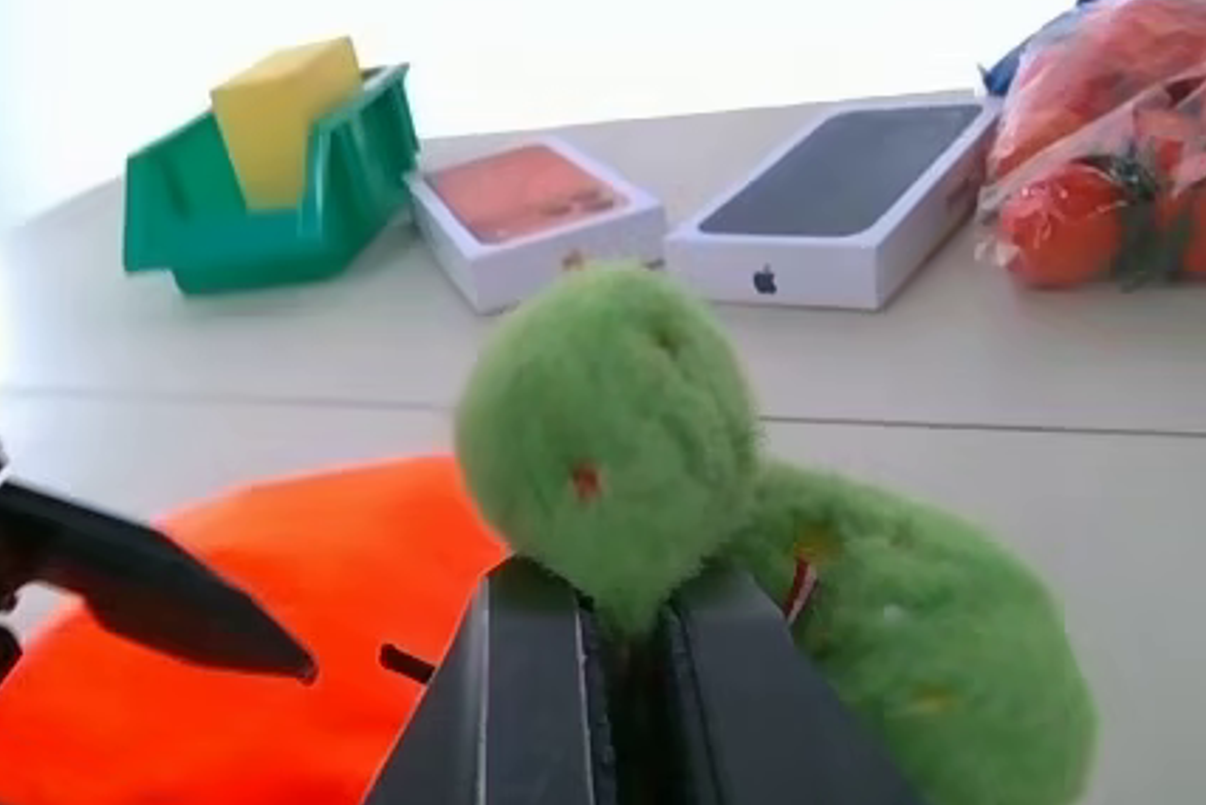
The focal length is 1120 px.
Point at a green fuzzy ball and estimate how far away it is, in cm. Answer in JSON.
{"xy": [707, 484], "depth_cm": 8.5}
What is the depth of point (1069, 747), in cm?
9.6
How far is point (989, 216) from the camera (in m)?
0.409
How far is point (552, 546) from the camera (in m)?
0.084
